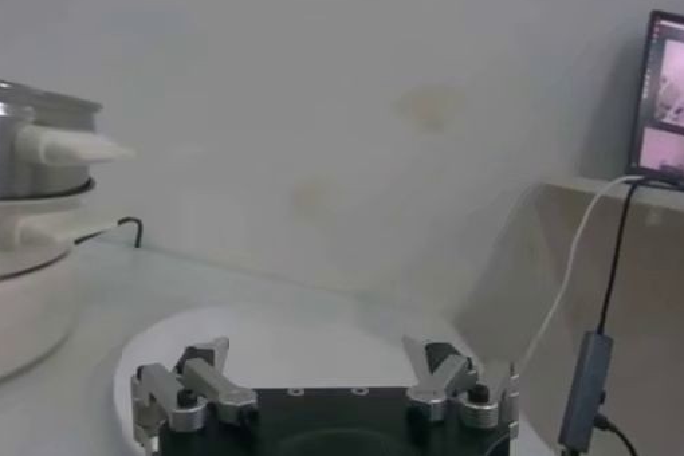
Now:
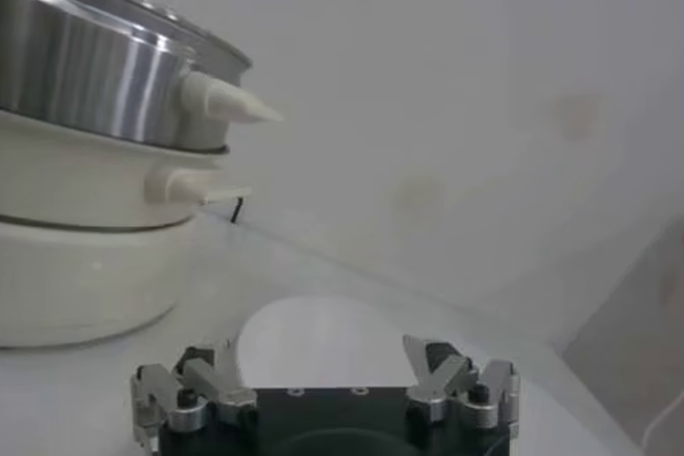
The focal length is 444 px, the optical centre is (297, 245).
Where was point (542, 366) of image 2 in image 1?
[429, 337]
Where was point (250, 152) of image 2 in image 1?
[142, 176]
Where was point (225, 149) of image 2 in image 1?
[89, 186]
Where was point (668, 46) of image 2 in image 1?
[494, 45]
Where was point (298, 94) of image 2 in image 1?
[180, 116]
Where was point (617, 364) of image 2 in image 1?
[499, 322]
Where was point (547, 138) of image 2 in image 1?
[410, 134]
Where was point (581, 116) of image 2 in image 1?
[435, 111]
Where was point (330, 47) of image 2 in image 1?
[204, 69]
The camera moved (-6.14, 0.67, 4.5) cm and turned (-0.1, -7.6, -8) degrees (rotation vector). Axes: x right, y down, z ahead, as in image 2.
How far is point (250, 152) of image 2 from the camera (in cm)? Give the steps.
Match in image 1: (142, 176)
Lens distortion: small
Without the rotation = (142, 176) rotated by (0.1, 7.6, 8) degrees = (216, 161)
Shift in x = 216 − 250 = -34 px
Pixels from centre = 216 − 297 = -81 px
Depth = (focal length × move right − pixels from centre × move ahead) ÷ shift = (444 × (-6.14) − (-81) × 4.5) ÷ (-34) = (-2726.16 − (-364.5)) ÷ (-34) = -2361.66 ÷ (-34) = 69.5 cm
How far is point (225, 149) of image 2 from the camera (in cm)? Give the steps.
Match in image 1: (89, 186)
Lens distortion: small
Without the rotation = (89, 186) rotated by (0.1, 7.6, 8) degrees = (166, 165)
Shift in x = 166 − 225 = -59 px
Pixels from centre = 166 − 297 = -131 px
Depth = (focal length × move right − pixels from centre × move ahead) ÷ shift = (444 × (-6.14) − (-131) × 4.5) ÷ (-59) = (-2726.16 − (-589.5)) ÷ (-59) = -2136.66 ÷ (-59) = 36.2 cm
